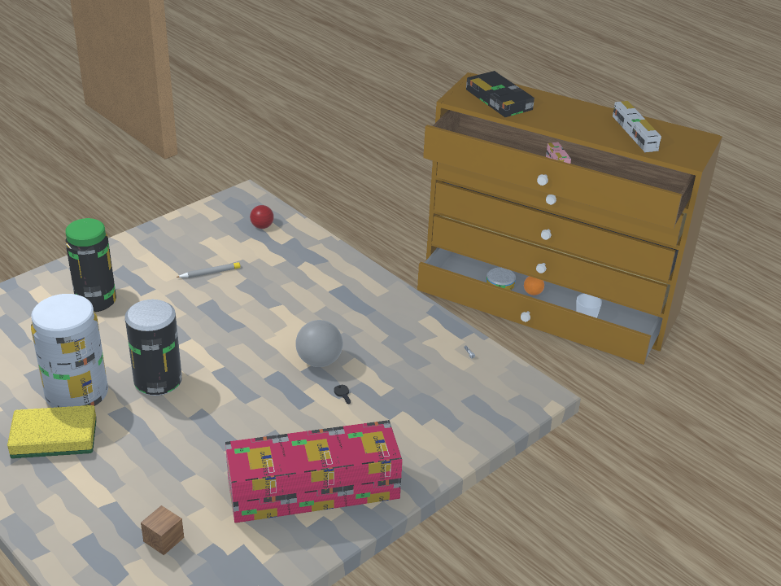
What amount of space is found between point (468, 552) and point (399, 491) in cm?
118.1

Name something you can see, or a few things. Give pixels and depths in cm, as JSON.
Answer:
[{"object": "can", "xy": [154, 347], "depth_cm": 147.7}, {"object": "pen", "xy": [211, 270], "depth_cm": 175.6}]

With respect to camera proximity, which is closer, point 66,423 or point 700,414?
point 66,423

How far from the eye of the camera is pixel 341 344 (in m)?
1.573

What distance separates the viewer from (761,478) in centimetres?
272.7

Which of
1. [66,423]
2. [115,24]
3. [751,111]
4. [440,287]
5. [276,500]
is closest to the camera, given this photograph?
[276,500]

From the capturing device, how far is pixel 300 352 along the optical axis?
156.4 cm

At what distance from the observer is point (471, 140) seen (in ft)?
9.453

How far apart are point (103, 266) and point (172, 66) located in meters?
2.935

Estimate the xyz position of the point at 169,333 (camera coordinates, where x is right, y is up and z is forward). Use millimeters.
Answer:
(-293, -53, 1481)

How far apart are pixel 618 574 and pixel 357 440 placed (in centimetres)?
130.3

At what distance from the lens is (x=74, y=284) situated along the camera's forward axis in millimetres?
1649

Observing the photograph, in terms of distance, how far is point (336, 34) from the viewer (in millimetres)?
4697

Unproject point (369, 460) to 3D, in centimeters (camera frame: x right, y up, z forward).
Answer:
(-2.5, -20.2, 135.3)

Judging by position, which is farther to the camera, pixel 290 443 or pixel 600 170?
pixel 600 170

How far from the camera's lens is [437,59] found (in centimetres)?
454.3

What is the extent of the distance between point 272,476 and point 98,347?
318 mm

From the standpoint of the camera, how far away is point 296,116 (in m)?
4.110
